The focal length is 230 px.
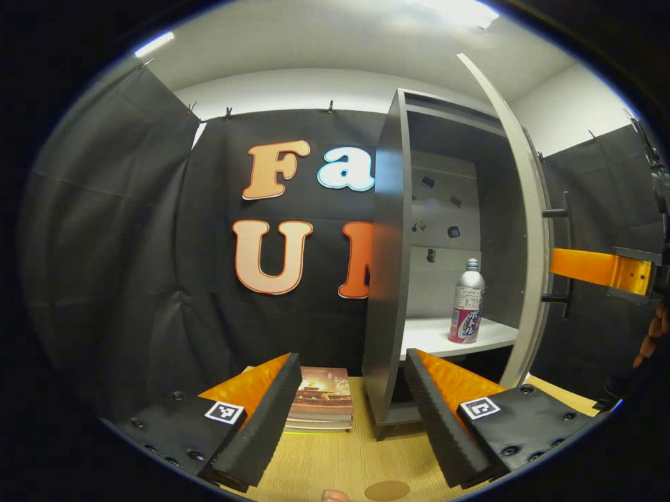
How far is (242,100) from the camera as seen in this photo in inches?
35.80

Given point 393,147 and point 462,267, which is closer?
point 393,147

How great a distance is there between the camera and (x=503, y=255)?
0.499 m

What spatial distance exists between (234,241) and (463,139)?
2.890 ft

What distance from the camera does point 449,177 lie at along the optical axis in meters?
0.644

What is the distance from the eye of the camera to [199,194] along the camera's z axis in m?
0.814

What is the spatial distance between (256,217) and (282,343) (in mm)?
549

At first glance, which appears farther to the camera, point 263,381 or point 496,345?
point 496,345

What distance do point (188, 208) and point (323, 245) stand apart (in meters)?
0.623

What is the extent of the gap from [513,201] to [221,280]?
3.428ft

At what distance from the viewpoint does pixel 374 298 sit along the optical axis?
21.96 inches

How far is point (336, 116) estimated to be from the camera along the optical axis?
865 millimetres

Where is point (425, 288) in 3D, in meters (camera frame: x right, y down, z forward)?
(0.269, 0.129, 0.617)

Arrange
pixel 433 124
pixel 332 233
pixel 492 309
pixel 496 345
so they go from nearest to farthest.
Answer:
pixel 496 345
pixel 433 124
pixel 492 309
pixel 332 233

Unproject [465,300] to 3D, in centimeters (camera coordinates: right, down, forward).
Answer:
(25.5, 10.9, 37.4)

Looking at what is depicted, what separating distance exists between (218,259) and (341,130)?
811 mm

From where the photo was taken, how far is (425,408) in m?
0.081

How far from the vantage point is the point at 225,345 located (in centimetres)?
79.2

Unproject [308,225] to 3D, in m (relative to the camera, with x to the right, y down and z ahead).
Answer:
(-0.093, -0.102, 0.781)

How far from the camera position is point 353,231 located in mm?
766

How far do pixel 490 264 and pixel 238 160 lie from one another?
3.488 ft

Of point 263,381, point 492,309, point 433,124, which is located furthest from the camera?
point 492,309

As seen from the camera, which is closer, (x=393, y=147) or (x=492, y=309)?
(x=393, y=147)
